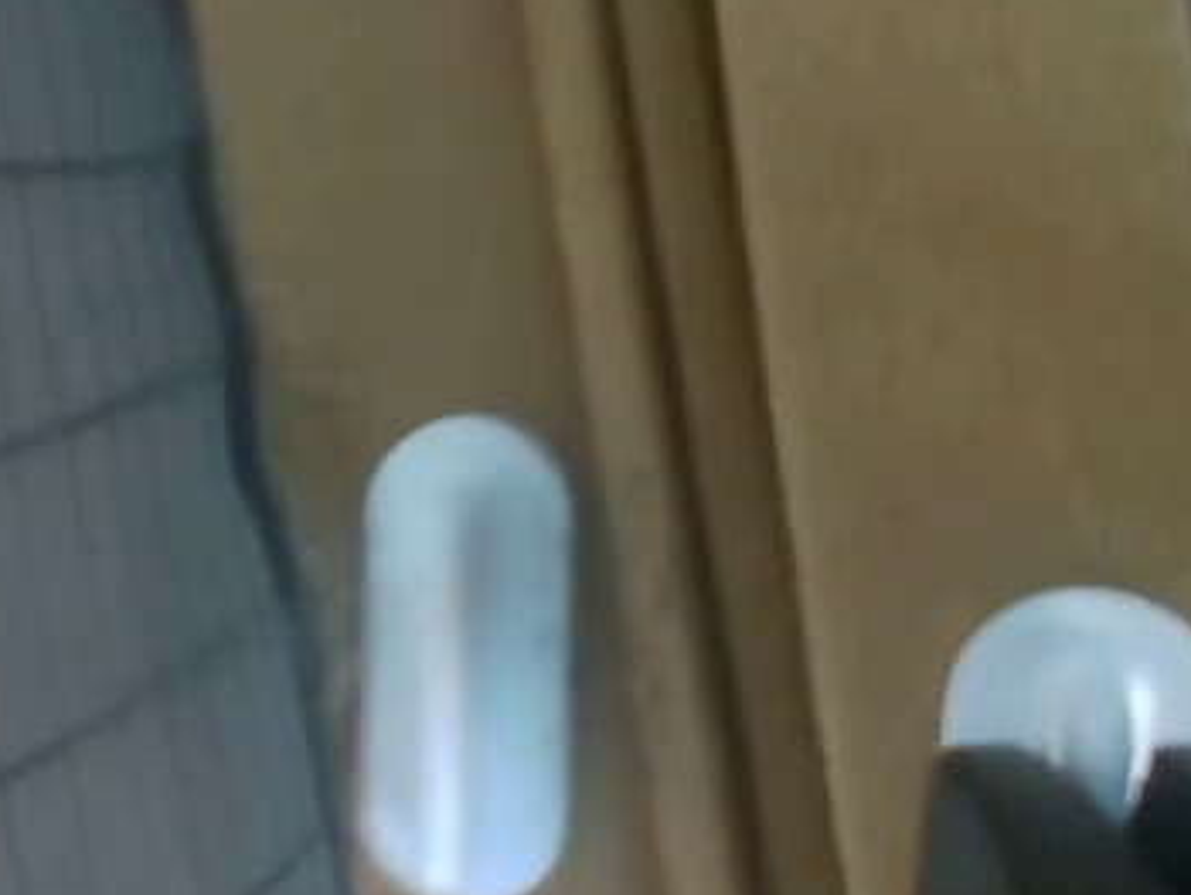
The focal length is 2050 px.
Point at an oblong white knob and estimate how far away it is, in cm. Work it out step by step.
Position in the image: (464, 508)
Endpoints: (365, 663), (569, 663)
Size in pixels = 569 - 365 = 204 px
Actual size: about 1.6 cm
Distance = focal length * actual size / size in pixels = 2050 * 1.6 / 204 = 16.1 cm
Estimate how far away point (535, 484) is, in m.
0.160
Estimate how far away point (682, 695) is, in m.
0.159
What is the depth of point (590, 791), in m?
0.165
